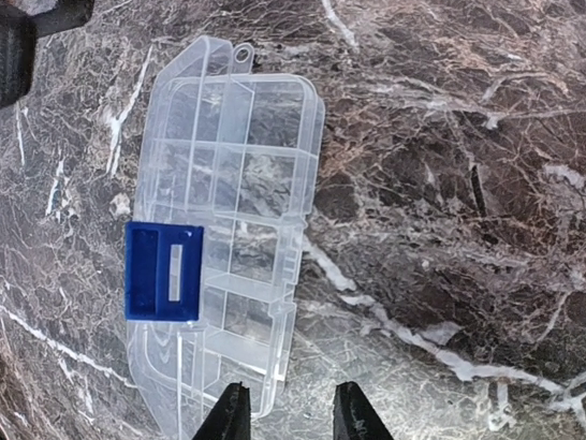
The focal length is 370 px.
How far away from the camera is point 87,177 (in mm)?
184

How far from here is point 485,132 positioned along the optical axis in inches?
4.27

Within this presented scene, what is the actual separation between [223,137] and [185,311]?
0.082 m

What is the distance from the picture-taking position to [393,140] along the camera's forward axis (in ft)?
0.397

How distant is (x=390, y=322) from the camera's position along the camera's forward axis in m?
0.122

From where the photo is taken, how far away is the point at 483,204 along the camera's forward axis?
110 mm

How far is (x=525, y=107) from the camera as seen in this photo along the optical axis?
102mm

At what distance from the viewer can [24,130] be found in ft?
0.720

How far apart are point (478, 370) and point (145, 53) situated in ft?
0.674

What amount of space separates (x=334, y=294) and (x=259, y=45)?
0.340ft

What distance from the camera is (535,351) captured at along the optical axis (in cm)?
10.2

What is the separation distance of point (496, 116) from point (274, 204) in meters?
0.086

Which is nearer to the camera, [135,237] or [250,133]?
[135,237]

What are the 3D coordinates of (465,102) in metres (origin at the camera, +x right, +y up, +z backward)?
(0.058, 0.039, -0.111)

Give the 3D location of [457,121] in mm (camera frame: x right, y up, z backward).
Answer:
(55, 33, -112)

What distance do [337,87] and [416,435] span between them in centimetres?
13.4

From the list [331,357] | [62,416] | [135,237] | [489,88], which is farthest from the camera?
[62,416]

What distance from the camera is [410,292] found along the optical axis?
120 mm

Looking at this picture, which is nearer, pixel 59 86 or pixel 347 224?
pixel 347 224

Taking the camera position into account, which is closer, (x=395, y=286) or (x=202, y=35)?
(x=395, y=286)

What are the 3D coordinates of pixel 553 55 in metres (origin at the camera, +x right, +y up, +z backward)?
(0.091, 0.056, -0.097)

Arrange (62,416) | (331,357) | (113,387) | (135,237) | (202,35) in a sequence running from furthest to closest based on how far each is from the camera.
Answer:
1. (62,416)
2. (113,387)
3. (202,35)
4. (331,357)
5. (135,237)

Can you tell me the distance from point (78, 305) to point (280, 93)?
0.167 meters
